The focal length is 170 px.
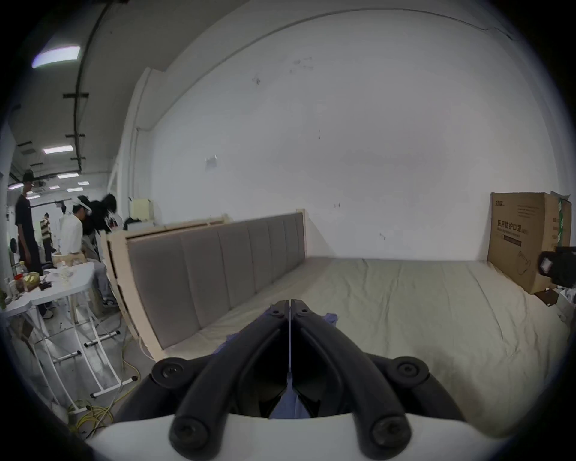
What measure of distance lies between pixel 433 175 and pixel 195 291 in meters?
1.427

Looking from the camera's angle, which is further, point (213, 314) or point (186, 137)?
point (186, 137)

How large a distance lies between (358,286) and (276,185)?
3.304 feet

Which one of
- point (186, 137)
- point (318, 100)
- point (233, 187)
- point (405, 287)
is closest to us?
point (405, 287)

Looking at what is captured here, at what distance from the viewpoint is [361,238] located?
3.732ft

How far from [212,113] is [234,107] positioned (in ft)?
1.231

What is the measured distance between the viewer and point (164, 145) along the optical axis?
228.1 cm

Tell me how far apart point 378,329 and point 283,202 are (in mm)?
1142

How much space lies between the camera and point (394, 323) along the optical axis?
44.1 cm

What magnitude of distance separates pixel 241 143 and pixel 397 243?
160.7 cm

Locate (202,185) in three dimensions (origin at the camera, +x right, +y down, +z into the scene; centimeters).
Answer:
(-102.8, -55.1, 183.3)

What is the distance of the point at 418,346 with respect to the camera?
31.1 centimetres

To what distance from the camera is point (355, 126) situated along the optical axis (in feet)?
3.339

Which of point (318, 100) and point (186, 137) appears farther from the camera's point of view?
point (186, 137)

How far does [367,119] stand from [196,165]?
1.951 metres

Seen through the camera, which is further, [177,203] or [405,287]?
[177,203]

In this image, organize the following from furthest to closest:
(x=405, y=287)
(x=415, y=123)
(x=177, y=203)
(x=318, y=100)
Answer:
(x=177, y=203) → (x=318, y=100) → (x=415, y=123) → (x=405, y=287)

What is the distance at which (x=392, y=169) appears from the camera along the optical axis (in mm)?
959

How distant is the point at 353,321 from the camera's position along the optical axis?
497mm

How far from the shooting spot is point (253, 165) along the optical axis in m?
1.462

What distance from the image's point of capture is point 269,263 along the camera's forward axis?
855 mm

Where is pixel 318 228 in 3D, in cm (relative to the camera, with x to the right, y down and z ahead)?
(22.6, -2.3, 127.7)

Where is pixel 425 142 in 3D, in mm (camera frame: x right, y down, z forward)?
(931, -602, 806)
